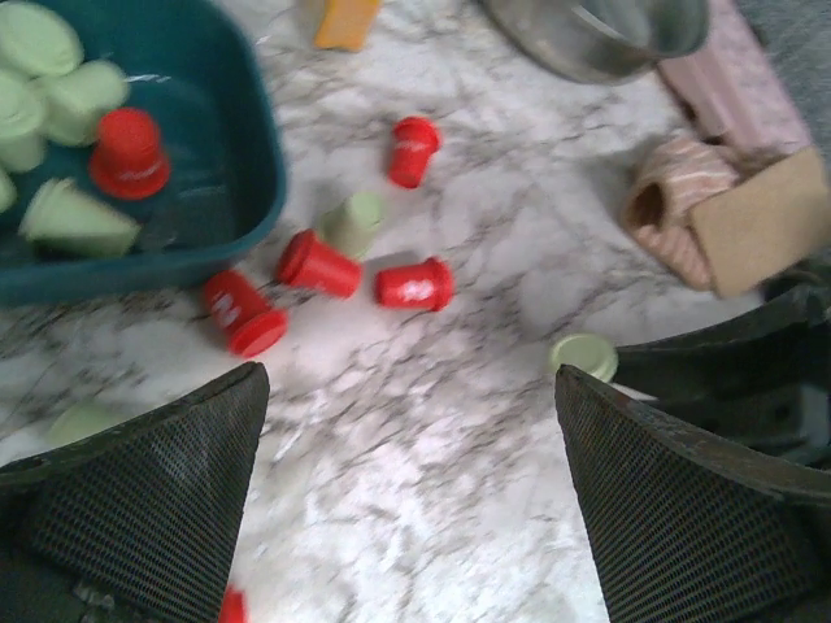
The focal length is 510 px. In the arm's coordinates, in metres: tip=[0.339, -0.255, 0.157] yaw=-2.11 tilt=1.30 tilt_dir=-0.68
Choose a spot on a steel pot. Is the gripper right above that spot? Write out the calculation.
Steel pot: at (599, 42)
Going straight down, the gripper lands at: (281, 442)
Error right in the image ≈ 0.224 m
Error up in the image ≈ 0.341 m
Image right, in the arm's axes = (cos(yaw), sin(yaw)) = (cos(-2.11), sin(-2.11)) = (-0.513, -0.858)
Image up, in the arm's axes = (-sin(yaw), cos(yaw)) = (0.858, -0.513)
Move = error right × image right + error up × image up = 0.224 × (-0.513, -0.858) + 0.341 × (0.858, -0.513) = (0.178, -0.367) m
Goal = tip + move = (0.339, -0.255) + (0.178, -0.367) = (0.517, -0.622) m
Length of the move = √(0.178² + (-0.367)²) = 0.408 m
Lined up (within 0.02 m)? 0.408 ≥ 0.02, so no
